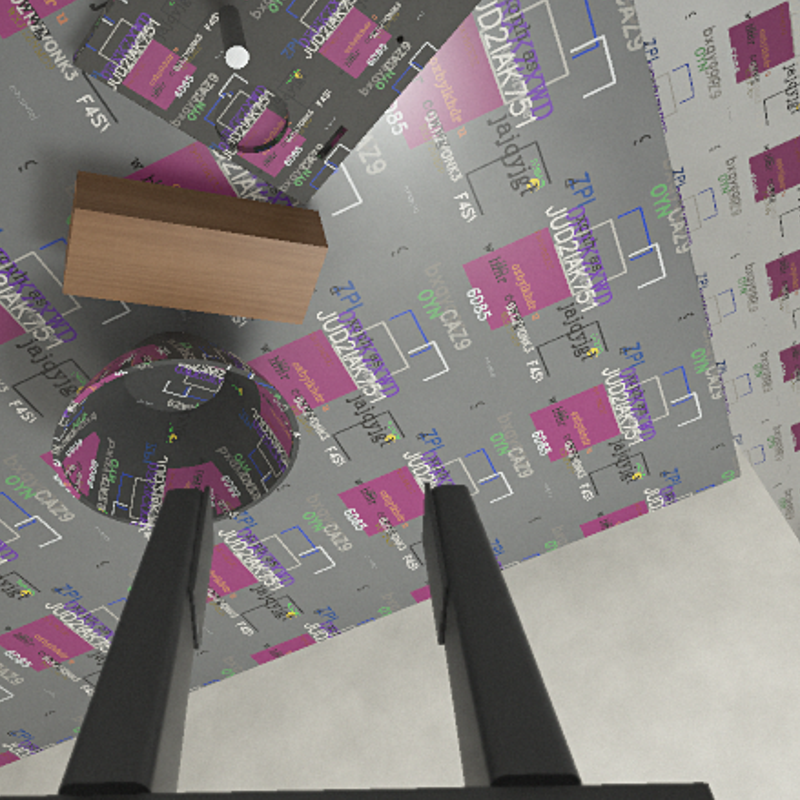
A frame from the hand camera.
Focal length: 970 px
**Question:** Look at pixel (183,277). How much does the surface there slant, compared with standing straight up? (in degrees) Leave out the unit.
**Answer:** 90

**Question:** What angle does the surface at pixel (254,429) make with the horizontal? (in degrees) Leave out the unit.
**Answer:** 60

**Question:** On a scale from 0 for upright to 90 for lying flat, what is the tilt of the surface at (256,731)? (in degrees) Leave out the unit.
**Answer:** 0

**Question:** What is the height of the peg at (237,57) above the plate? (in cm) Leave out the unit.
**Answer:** 4.5

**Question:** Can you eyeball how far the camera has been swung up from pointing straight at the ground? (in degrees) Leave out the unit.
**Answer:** 46

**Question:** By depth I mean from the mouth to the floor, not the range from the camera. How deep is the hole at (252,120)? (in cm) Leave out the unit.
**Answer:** 0.7

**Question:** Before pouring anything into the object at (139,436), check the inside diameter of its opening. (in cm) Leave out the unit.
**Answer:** 13.2

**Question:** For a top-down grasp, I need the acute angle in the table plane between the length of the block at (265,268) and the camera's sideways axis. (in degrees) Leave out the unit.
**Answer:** 19

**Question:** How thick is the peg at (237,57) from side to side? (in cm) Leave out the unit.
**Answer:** 1.0

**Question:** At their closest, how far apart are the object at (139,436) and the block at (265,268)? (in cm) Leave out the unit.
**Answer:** 1.9

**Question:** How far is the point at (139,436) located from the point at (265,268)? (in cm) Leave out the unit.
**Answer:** 15.5

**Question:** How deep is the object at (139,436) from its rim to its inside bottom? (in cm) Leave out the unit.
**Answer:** 6.4

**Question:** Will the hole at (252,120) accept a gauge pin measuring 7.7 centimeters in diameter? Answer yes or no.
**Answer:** no

